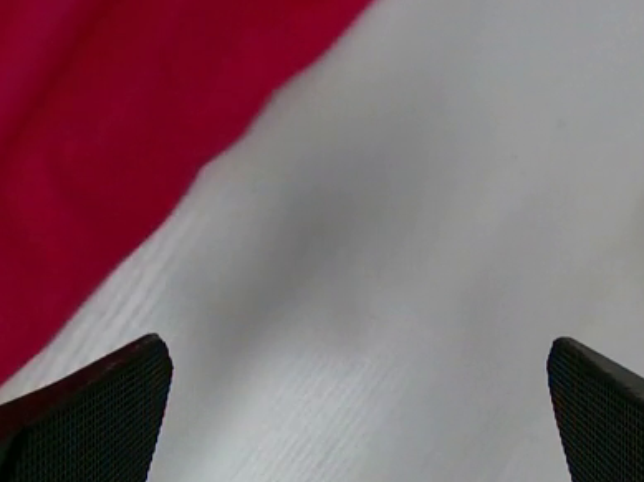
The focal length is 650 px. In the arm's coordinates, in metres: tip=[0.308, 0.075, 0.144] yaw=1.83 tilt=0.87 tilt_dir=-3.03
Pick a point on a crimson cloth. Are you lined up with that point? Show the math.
Crimson cloth: pixel (57, 43)
Spot straight below the gripper: (307, 311)
Error right in the image ≈ -0.095 m
Error up in the image ≈ 0.101 m
Image right, in the arm's axes = (cos(yaw), sin(yaw)) = (cos(1.83), sin(1.83)) = (-0.256, 0.967)
Image up, in the arm's axes = (-sin(yaw), cos(yaw)) = (-0.967, -0.256)
Move = error right × image right + error up × image up = -0.095 × (-0.256, 0.967) + 0.101 × (-0.967, -0.256) = (-0.073, -0.118) m
New position = tip + move = (0.308, 0.075) + (-0.073, -0.118) = (0.235, -0.043) m
Distance to move = √((-0.073)² + (-0.118)²) = 0.139 m
Lined up (within 0.02 m)? 0.139 ≥ 0.02, so no
